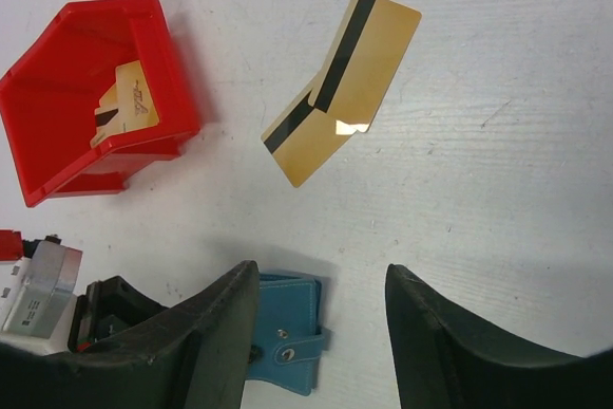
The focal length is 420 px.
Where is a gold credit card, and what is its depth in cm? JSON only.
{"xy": [377, 30], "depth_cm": 28.1}
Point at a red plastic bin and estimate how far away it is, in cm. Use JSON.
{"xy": [49, 95], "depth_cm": 39.8}
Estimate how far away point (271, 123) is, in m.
0.330
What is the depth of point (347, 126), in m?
0.299
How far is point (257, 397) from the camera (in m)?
0.369
